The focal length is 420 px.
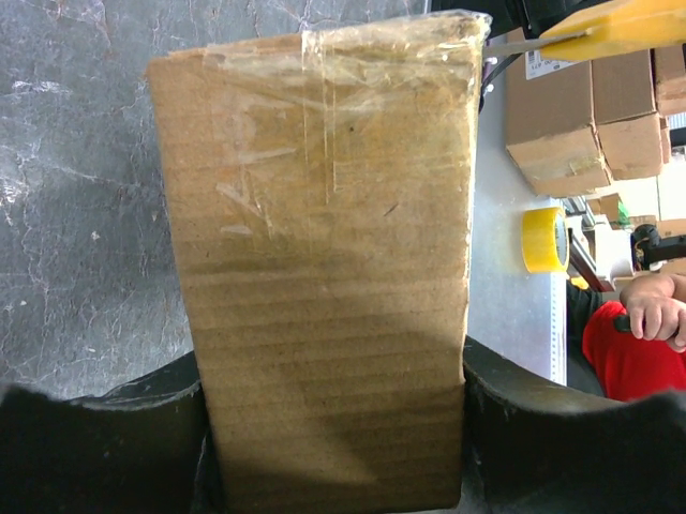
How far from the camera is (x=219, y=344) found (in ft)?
0.249

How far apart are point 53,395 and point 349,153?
150mm

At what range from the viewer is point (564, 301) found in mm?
782

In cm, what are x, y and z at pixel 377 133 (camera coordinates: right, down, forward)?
(0.5, -2.1, 6.9)

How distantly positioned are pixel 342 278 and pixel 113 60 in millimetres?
165

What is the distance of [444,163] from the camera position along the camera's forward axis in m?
0.071

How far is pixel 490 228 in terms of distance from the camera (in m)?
0.501

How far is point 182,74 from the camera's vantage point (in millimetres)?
66

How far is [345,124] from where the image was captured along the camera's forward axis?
0.069 metres

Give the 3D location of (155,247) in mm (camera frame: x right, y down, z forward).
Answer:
(-85, -5, 183)

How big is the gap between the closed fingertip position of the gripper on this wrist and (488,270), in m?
0.373

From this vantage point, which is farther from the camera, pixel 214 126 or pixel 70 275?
pixel 70 275

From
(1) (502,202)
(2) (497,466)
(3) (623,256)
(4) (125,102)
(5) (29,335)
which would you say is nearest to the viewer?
(2) (497,466)

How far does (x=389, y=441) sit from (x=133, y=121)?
0.555 feet

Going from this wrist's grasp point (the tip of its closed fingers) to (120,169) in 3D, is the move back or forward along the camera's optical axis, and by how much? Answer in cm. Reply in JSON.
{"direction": "forward", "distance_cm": 2.5}

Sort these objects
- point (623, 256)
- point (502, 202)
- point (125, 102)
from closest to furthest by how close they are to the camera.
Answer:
point (125, 102) < point (502, 202) < point (623, 256)

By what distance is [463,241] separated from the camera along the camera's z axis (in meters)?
0.074

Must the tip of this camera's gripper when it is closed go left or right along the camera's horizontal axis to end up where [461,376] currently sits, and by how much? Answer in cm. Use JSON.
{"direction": "right", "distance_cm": 2.3}

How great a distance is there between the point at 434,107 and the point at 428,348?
0.140ft

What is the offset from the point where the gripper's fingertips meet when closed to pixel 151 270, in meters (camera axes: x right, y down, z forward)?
(-0.084, -0.013, 0.032)

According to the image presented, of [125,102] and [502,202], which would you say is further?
[502,202]

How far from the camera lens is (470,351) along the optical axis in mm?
95

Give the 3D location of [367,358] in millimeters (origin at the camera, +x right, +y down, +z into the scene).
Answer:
(3, 18, 78)

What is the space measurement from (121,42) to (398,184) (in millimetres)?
170

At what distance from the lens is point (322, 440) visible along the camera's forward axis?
0.081 meters

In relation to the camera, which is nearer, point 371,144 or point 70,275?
point 371,144

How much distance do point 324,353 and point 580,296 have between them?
1.192m
